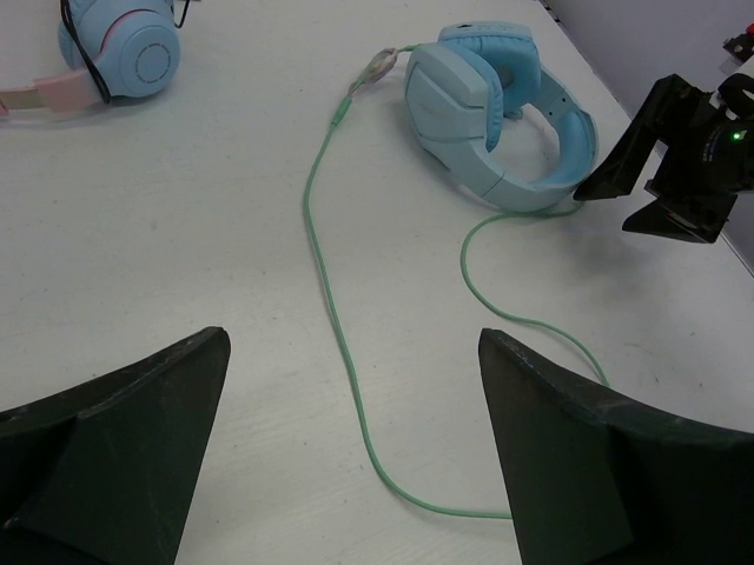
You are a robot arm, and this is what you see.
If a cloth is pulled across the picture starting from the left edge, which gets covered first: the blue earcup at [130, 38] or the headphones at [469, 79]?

the blue earcup

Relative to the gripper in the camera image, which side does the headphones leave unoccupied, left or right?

left

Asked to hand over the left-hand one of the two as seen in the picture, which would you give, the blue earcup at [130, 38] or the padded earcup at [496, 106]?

the blue earcup

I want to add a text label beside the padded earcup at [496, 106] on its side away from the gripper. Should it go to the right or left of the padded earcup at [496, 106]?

right

